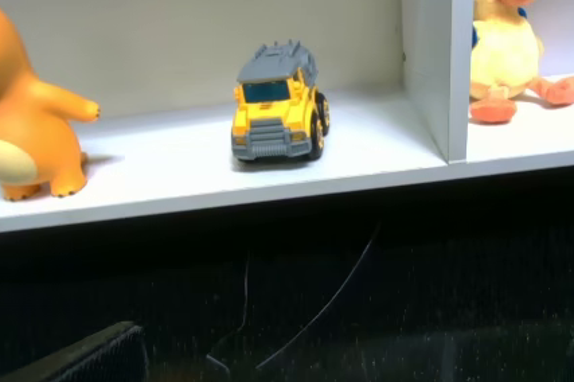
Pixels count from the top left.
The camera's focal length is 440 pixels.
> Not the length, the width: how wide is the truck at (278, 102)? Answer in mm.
Edge to edge, the truck at (278, 102) spans 73 millimeters.
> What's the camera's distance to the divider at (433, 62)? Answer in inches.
The distance from the camera to the divider at (433, 62) is 12 inches.
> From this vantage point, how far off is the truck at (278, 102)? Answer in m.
From where the picture was taken, the truck at (278, 102) is about 0.31 meters away.
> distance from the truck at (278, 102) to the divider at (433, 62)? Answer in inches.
Straight-line distance, the truck at (278, 102) to the divider at (433, 62): 4 inches.
